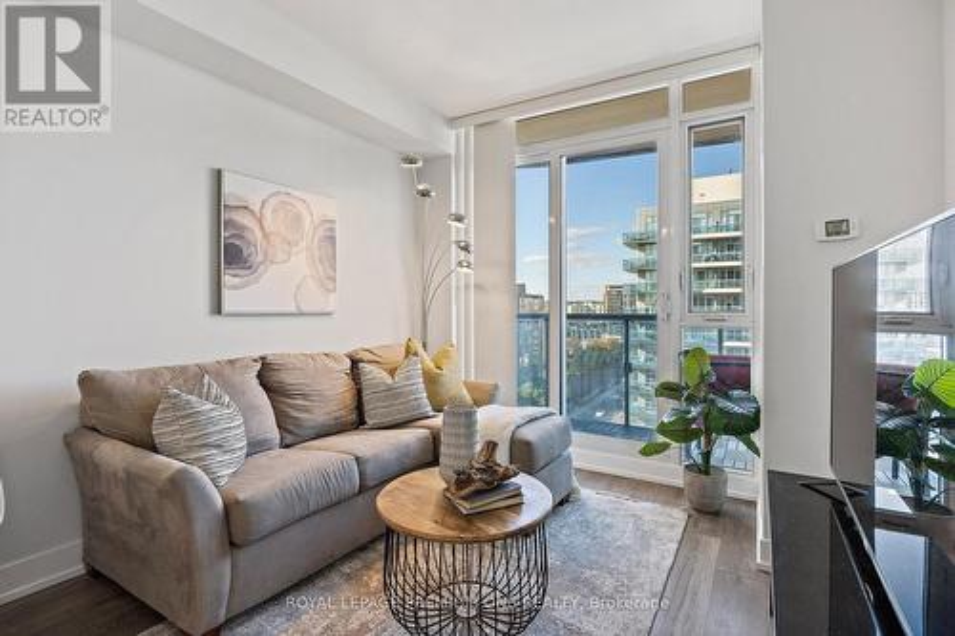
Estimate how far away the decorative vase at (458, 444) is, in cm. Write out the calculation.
Endpoints: (453, 405), (449, 484)
True size ≈ 28.3 cm
Size in the image = √((453 − 449)² + (484 − 405)²) = 79 px
Focal length ≈ 480 px
Distance = focal length × true size ÷ size in the image = 480 × 28.3 ÷ 79 = 171.9 cm
